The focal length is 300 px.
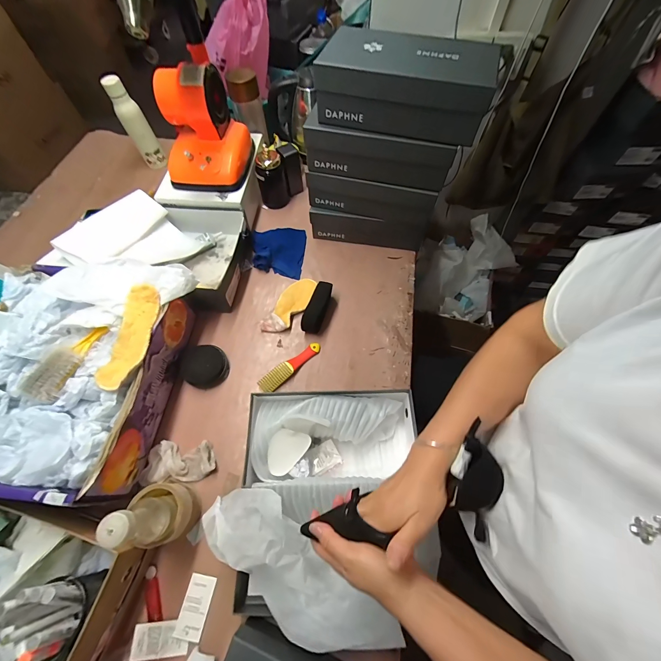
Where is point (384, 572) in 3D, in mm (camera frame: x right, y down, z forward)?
(56, 253, 315)

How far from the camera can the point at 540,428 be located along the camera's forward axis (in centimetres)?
25.9

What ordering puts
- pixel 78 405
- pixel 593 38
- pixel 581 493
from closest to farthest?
pixel 581 493, pixel 78 405, pixel 593 38

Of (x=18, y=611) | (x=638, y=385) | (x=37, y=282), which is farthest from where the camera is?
(x=37, y=282)

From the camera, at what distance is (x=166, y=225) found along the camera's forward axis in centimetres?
78.3

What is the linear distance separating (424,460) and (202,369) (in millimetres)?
476

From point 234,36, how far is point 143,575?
3.889 ft

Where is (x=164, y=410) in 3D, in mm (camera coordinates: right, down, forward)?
(-339, 163, 615)

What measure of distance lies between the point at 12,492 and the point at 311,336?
21.11 inches

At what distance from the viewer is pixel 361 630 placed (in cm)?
41.6

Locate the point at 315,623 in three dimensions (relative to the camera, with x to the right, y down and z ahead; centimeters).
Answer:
(-2.1, 40.2, 41.3)

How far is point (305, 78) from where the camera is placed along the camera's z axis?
78.4 centimetres

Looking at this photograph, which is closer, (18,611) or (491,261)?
(18,611)

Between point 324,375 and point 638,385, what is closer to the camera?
point 638,385

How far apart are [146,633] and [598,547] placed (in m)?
0.619

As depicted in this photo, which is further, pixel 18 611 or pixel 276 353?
pixel 276 353

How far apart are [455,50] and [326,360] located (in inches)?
23.87

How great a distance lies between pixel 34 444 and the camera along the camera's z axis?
0.469 metres

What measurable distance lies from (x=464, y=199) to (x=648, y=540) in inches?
44.74

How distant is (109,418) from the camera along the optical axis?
1.611ft

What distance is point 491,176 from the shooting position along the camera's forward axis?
1.021 metres

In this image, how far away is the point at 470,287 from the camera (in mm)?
1136

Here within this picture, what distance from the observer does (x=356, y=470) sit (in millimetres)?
561
